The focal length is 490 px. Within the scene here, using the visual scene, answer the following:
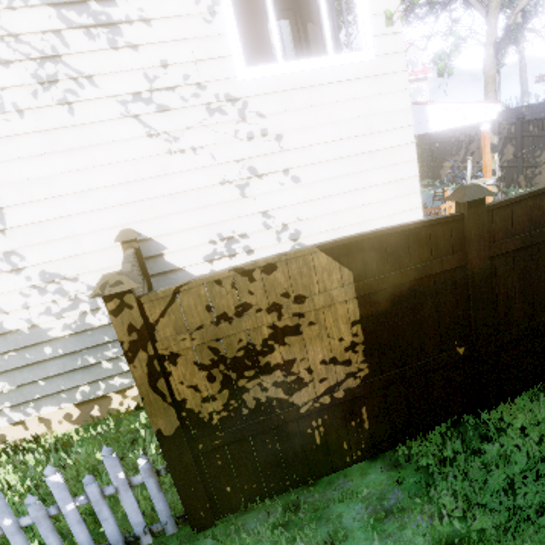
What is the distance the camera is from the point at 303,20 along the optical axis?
35.0 feet

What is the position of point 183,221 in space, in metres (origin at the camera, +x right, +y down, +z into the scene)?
(-1.17, -0.65, 7.07)

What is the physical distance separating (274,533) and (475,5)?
1686cm

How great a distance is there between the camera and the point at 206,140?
694cm

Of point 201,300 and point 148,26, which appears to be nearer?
point 201,300

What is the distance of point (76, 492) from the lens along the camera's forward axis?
556 centimetres

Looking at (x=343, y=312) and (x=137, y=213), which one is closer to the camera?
(x=343, y=312)

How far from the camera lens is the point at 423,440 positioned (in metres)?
4.95

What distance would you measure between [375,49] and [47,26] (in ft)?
13.5

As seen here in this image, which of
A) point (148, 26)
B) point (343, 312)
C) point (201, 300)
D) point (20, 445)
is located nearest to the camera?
point (201, 300)

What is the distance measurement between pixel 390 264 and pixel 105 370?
4.62m

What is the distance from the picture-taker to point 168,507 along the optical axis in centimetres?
458

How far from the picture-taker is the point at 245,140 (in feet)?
23.2

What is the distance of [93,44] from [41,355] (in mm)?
3964

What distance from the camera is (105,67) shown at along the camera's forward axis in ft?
21.4

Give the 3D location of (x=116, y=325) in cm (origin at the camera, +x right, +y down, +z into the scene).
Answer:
(-120, 44, 402)

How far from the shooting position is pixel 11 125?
21.1ft

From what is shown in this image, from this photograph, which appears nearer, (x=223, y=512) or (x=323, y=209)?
(x=223, y=512)

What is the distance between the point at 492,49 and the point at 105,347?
14636 mm

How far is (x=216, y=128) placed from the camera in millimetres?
6953

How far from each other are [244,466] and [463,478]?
2124mm

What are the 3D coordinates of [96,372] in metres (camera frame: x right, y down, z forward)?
(-2.44, 1.46, 7.20)

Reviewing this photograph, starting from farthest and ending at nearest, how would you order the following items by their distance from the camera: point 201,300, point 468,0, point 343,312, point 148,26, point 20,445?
point 468,0 → point 20,445 → point 148,26 → point 343,312 → point 201,300
